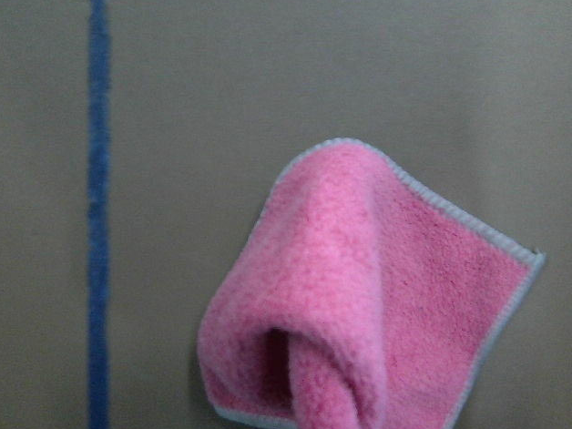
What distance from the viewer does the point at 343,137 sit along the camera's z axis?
17.7 centimetres

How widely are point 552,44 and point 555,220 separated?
2.88 inches

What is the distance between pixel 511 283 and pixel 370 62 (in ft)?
0.366

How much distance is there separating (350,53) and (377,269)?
0.090 metres

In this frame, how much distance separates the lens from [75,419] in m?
0.197

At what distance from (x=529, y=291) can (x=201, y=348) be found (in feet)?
0.468

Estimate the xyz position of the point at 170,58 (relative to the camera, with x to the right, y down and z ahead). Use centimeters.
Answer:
(-4.8, -6.5, 17.6)

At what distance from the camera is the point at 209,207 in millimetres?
184

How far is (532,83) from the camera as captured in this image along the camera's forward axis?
172mm

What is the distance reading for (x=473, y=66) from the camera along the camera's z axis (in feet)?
0.565

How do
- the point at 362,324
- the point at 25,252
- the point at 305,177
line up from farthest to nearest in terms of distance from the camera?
1. the point at 25,252
2. the point at 305,177
3. the point at 362,324

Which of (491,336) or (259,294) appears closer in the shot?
(259,294)

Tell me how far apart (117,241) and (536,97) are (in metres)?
0.188

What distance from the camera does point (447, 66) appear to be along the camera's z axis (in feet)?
0.566

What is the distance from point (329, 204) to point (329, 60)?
0.213 ft

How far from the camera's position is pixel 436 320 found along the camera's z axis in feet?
0.581

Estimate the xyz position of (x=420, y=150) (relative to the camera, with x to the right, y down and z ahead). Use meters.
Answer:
(0.057, -0.027, 0.177)

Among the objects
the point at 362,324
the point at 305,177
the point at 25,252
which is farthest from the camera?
the point at 25,252

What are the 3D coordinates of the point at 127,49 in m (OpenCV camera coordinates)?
(-0.066, -0.069, 0.176)

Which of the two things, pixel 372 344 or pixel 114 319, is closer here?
pixel 372 344

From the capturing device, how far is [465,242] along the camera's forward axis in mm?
176

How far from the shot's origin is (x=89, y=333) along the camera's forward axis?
7.56 inches

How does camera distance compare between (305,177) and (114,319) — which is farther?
(114,319)
